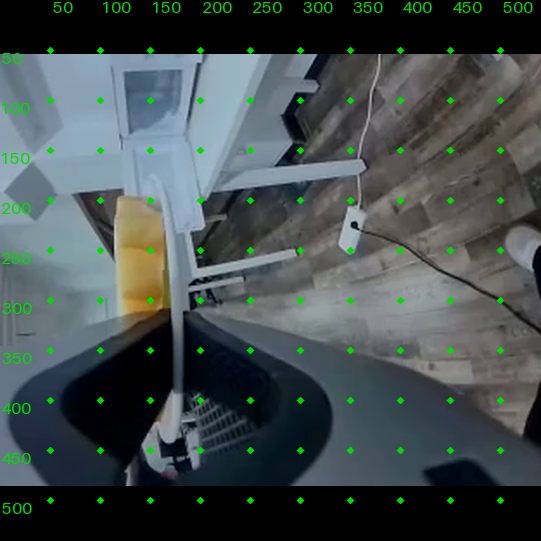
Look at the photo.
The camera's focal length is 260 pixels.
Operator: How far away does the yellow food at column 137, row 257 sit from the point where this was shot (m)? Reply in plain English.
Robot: The depth is 0.11 m.
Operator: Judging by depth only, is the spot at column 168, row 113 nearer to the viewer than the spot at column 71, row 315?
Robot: Yes
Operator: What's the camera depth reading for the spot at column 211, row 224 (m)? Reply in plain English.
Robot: Approximately 3.11 m.
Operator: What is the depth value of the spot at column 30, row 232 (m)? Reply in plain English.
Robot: About 1.61 m from the camera.
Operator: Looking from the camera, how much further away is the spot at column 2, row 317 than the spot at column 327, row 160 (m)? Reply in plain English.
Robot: 0.84 m farther.
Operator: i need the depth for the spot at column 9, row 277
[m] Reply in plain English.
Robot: The depth is 2.33 m.
